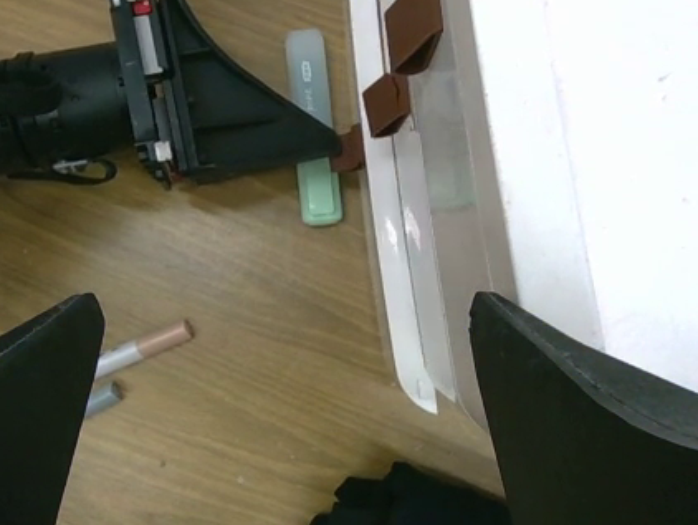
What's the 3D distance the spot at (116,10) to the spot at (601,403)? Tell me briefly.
About 28.6 cm apart.

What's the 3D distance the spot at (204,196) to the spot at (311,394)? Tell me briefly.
About 13.5 cm apart.

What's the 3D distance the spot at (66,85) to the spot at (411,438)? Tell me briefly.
About 26.6 cm apart.

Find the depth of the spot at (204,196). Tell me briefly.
Approximately 38.9 cm.

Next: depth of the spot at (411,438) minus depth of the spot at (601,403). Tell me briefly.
29.7 cm more distance.

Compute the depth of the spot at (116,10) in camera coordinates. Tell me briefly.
29.4 cm from the camera.

